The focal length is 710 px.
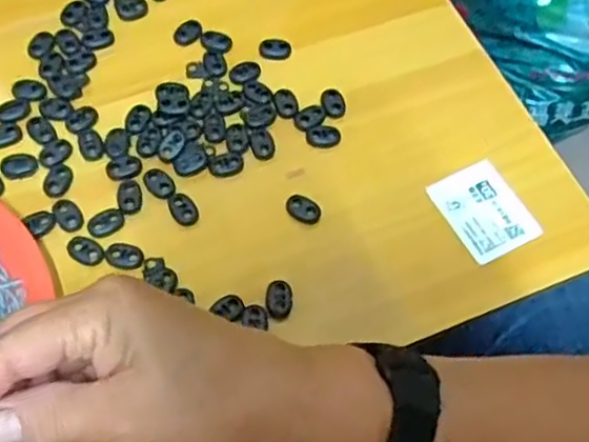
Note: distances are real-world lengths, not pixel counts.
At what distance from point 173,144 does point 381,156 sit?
133 millimetres

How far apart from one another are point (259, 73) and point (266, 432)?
277 mm

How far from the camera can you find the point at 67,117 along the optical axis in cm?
44.5

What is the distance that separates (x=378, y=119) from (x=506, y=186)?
0.300 ft

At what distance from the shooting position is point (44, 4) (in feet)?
1.587

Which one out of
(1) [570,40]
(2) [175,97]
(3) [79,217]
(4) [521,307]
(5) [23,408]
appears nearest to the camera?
(5) [23,408]

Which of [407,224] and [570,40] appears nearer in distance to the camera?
[407,224]

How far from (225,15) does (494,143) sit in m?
0.203

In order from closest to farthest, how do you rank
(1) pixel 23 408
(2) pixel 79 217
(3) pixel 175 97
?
(1) pixel 23 408 < (2) pixel 79 217 < (3) pixel 175 97

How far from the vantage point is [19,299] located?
1.231ft

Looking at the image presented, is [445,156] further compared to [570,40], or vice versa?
[570,40]

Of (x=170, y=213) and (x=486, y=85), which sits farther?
(x=486, y=85)

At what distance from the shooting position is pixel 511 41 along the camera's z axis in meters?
0.970

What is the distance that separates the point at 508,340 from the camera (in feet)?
1.691

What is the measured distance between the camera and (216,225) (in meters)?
0.424

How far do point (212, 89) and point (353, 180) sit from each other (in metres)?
0.110

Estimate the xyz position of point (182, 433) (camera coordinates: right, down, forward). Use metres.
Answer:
(-0.040, 0.075, 0.252)

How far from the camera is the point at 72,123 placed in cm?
44.4

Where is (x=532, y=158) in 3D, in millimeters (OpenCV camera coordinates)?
(154, -41, 471)

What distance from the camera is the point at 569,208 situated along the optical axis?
0.455 meters

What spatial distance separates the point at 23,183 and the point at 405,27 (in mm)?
284

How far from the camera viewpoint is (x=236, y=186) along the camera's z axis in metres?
0.437

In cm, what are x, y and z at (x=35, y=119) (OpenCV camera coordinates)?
(-16.4, -6.4, 44.2)
